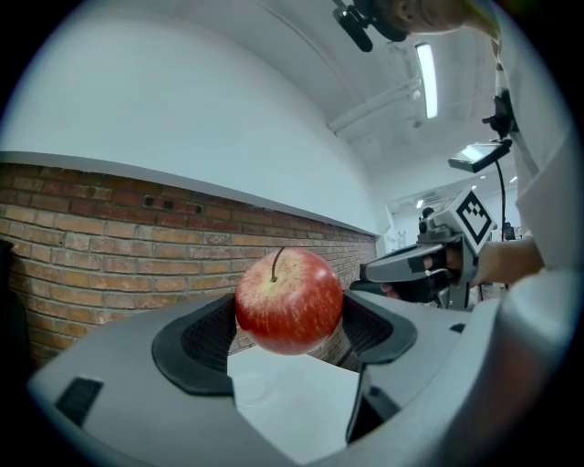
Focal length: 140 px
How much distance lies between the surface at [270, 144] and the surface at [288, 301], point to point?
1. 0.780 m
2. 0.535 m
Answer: 1
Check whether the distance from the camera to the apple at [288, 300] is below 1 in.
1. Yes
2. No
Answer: 2
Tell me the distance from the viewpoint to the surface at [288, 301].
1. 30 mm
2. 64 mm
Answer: 2
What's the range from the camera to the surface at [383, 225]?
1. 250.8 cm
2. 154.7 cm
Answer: 1
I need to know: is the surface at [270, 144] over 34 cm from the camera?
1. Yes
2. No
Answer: 1
